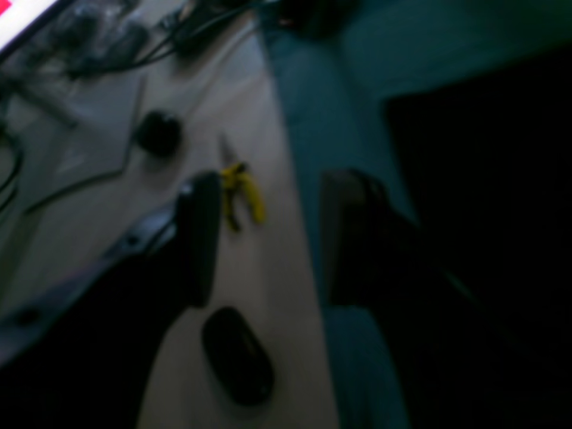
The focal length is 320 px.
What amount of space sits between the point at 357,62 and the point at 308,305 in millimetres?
329

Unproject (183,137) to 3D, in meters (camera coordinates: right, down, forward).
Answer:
(-0.168, -0.127, 0.532)

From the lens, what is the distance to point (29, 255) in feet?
1.964

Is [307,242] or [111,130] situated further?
[111,130]

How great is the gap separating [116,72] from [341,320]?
676 millimetres

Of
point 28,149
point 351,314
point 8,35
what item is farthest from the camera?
point 28,149

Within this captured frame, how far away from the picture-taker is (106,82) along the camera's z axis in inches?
26.91

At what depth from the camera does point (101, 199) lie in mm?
566

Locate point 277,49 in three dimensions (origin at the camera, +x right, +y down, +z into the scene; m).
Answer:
(-0.014, -0.259, 0.511)

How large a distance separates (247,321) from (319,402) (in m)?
0.118

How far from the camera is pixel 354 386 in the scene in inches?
12.68

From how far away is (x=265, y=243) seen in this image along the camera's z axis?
412 mm

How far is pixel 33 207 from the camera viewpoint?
646mm

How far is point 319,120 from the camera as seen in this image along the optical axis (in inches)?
17.26

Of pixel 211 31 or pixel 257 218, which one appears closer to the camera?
pixel 257 218

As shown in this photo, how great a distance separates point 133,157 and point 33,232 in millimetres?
264

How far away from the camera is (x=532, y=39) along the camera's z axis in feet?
1.201

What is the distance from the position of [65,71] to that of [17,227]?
39.6cm

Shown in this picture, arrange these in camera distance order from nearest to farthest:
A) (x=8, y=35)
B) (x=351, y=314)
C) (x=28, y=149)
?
1. (x=351, y=314)
2. (x=8, y=35)
3. (x=28, y=149)

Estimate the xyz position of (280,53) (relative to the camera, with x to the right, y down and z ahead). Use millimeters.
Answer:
(-8, -250, 506)

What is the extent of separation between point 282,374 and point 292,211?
7.44 inches

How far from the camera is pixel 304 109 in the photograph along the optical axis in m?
0.453
